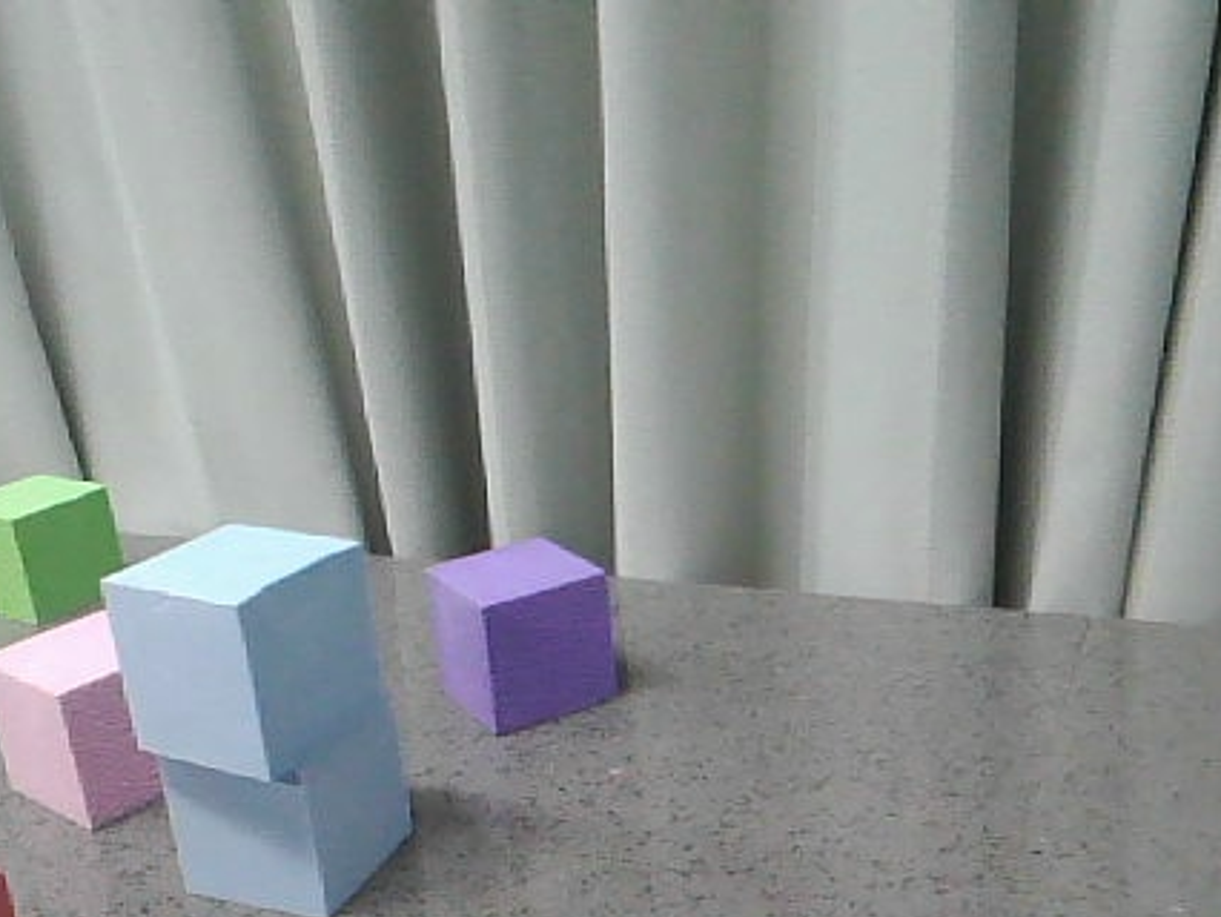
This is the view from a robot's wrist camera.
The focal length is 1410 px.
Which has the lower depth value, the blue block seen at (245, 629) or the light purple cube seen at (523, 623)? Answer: blue block
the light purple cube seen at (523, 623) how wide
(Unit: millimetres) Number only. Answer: 75
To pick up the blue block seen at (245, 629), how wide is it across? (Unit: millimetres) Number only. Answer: 83
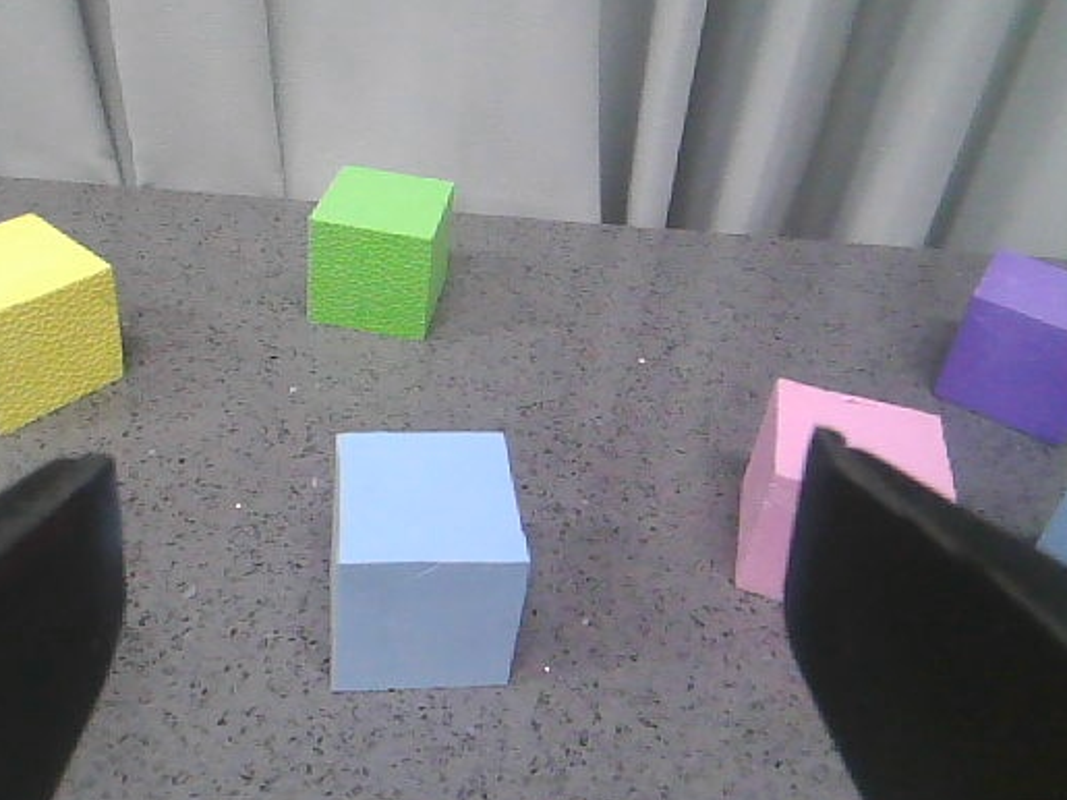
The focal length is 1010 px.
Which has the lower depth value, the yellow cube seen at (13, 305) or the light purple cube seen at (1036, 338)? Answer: yellow cube
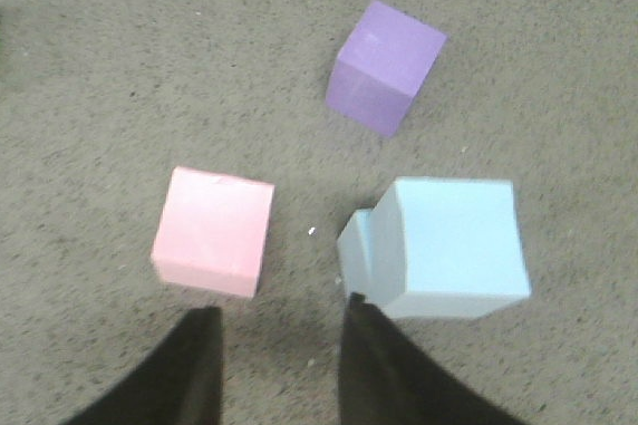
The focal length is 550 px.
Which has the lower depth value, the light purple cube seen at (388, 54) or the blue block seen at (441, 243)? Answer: blue block
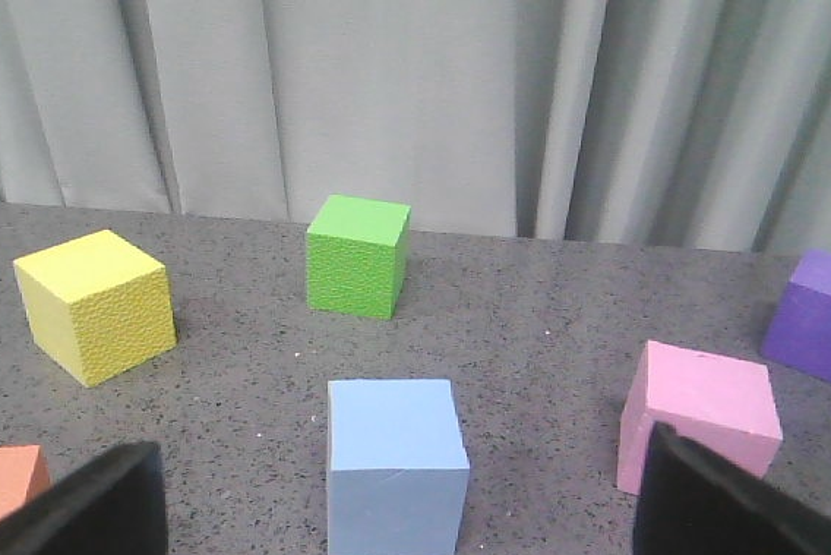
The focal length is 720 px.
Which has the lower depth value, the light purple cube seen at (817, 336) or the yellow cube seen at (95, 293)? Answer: yellow cube
